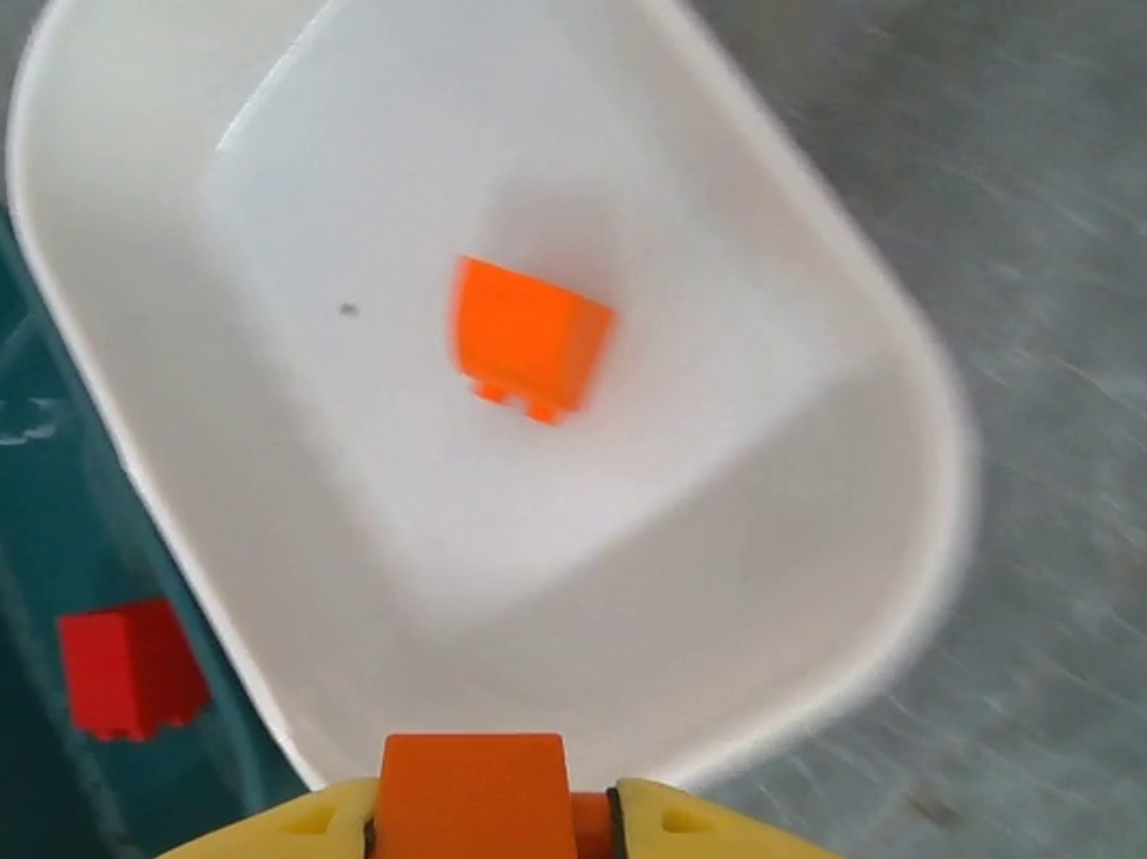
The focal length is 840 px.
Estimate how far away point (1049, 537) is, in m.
0.18
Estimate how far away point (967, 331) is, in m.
0.19
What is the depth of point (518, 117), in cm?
22.9
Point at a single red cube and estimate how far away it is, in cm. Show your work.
Location: (127, 668)
Endpoints: (122, 607), (145, 740)
Apparent size = √((145 − 122)² + (740 − 607)²) = 135 px
True size ≈ 4.5 cm
Depth = focal length × true size ÷ apparent size = 840 × 4.5 ÷ 135 = 28.0 cm
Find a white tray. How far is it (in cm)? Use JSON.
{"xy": [733, 559], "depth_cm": 21.1}
